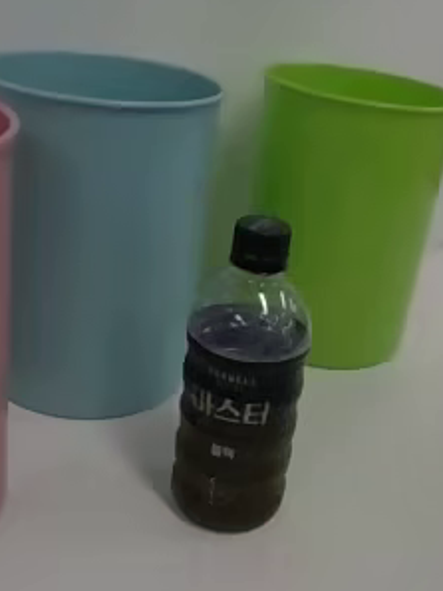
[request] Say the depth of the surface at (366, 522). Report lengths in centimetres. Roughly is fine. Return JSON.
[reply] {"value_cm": 48}
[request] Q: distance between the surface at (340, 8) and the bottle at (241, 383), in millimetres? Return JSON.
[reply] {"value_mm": 430}
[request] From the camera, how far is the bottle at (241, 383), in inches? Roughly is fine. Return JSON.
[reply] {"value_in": 16}
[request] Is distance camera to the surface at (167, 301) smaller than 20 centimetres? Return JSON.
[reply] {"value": false}
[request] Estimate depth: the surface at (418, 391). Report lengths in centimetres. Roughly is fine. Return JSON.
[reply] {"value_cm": 64}
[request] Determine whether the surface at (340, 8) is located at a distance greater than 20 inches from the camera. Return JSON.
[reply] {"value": true}
